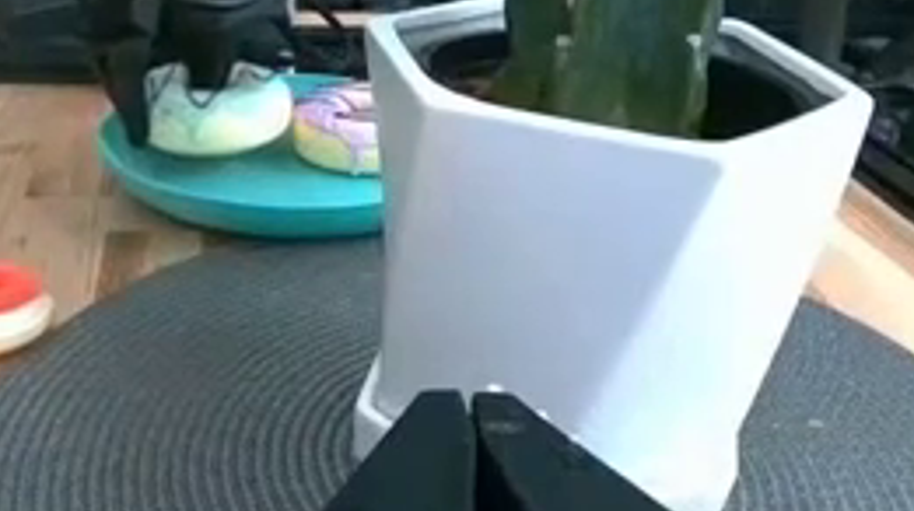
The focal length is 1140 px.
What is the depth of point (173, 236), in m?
0.539
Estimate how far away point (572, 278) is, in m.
0.300
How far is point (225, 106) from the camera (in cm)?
55.7
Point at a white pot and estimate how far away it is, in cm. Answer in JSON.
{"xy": [597, 250], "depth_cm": 29.3}
